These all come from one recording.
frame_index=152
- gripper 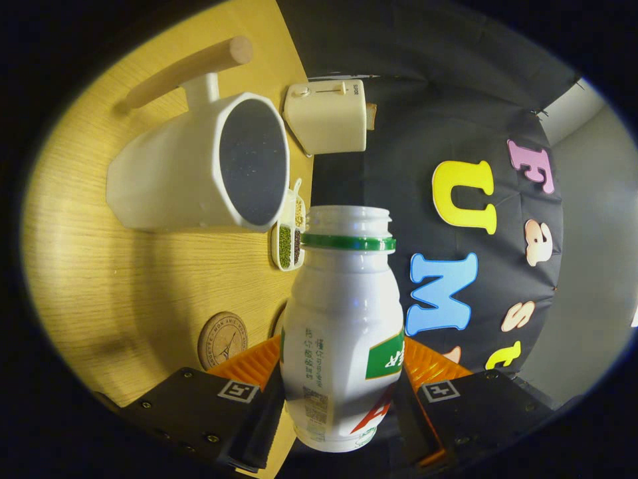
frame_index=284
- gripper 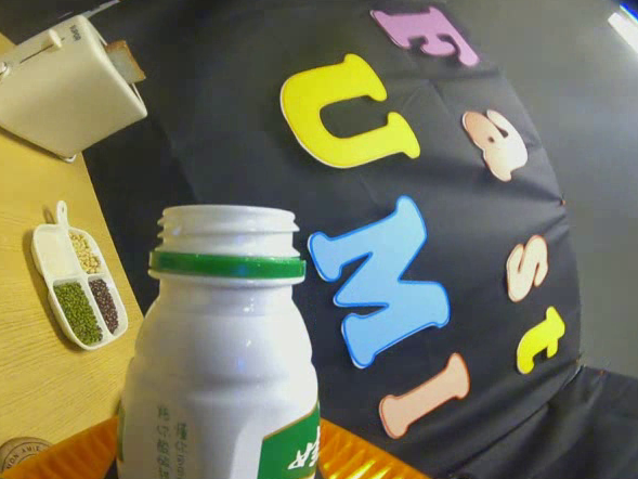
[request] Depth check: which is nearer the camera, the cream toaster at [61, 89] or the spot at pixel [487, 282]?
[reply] cream toaster at [61, 89]
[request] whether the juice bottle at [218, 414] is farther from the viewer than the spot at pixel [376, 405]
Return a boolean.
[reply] false
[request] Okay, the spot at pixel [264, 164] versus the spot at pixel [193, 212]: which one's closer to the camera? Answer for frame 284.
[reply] spot at pixel [193, 212]
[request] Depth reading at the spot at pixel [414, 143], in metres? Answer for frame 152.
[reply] 0.740
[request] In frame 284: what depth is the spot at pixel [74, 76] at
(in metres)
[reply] 0.306
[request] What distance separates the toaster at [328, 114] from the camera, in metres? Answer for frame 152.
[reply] 0.363
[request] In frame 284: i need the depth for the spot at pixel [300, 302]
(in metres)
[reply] 0.764
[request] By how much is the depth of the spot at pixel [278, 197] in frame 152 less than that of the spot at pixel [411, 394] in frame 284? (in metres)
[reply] 0.684
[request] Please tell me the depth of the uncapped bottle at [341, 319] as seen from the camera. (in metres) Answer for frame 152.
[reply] 0.074
